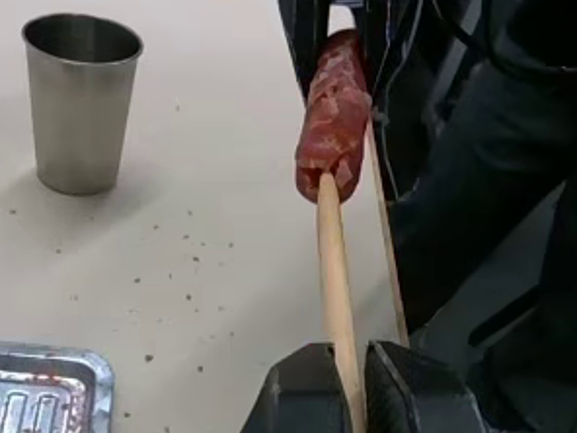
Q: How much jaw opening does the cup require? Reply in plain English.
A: Probably around 5cm.
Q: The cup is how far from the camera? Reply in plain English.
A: The depth is 41cm.
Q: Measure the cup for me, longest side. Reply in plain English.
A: Roughly 10cm.
